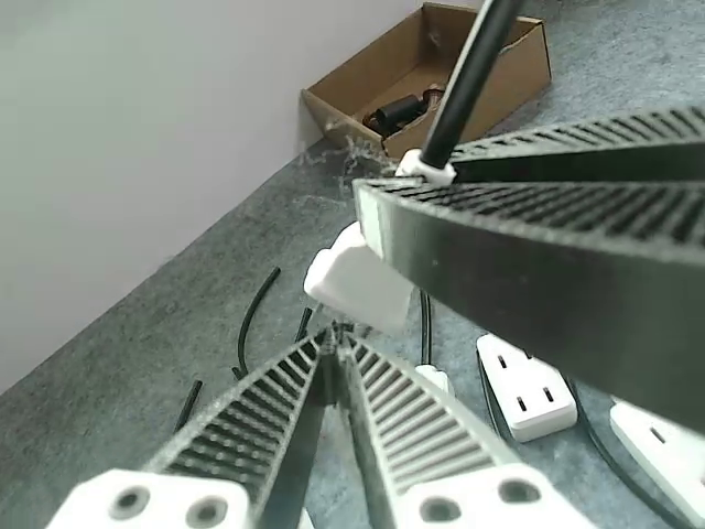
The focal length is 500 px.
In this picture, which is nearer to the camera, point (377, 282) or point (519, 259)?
point (519, 259)

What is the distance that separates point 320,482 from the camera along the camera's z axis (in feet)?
0.828

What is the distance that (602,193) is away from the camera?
0.206ft

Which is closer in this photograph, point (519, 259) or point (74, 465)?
point (519, 259)

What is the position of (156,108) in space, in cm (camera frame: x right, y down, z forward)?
(-15.3, -12.3, 39.4)

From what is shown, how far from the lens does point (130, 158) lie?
400 millimetres

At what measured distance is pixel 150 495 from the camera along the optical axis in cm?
6.6

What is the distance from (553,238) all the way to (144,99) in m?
0.400

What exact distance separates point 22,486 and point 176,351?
136 millimetres

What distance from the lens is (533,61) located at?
37.1cm

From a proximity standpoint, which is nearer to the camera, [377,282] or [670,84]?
[377,282]

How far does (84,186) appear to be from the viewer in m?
0.392

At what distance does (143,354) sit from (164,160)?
0.159 meters

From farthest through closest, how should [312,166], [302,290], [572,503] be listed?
[312,166], [302,290], [572,503]

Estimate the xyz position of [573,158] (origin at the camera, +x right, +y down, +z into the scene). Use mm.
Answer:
(37, -17, 82)

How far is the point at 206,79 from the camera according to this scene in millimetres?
403

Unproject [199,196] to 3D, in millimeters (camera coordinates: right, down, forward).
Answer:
(-136, -61, 446)

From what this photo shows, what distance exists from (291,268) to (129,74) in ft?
0.617

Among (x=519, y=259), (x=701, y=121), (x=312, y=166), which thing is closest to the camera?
(x=519, y=259)

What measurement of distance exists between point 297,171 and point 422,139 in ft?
0.488

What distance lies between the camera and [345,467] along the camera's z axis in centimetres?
25.2

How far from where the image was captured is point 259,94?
1.419 feet

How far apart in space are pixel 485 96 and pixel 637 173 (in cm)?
31.0
